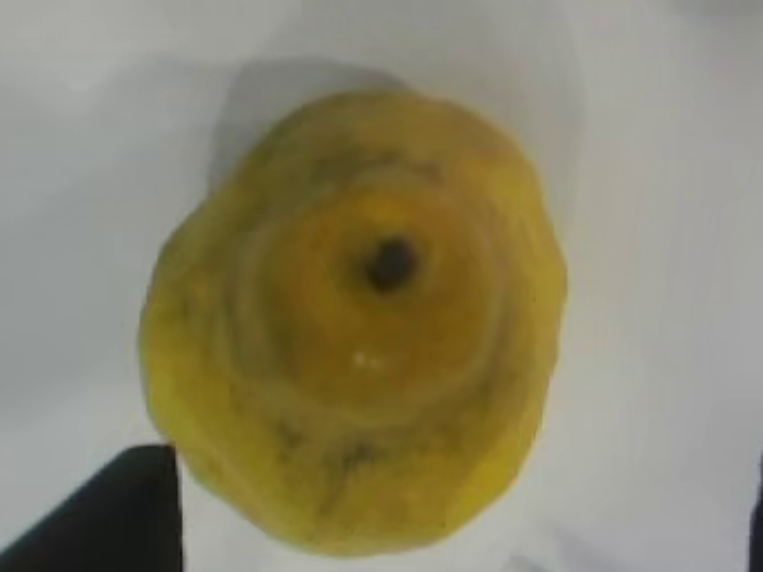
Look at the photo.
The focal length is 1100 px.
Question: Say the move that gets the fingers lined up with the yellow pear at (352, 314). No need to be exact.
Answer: left: 1cm, up: 2cm

